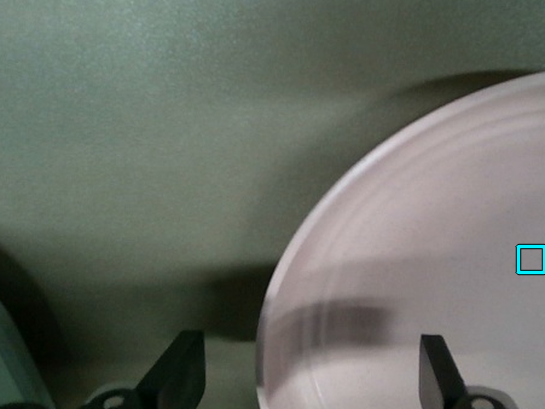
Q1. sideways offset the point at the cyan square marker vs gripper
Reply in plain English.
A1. Seen from the wrist camera, the point at the cyan square marker is offset from the fingertips by 75mm right.

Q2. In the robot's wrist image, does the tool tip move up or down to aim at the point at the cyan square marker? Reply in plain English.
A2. For the fingers to point right at the point at the cyan square marker, the wrist-cam view says move up.

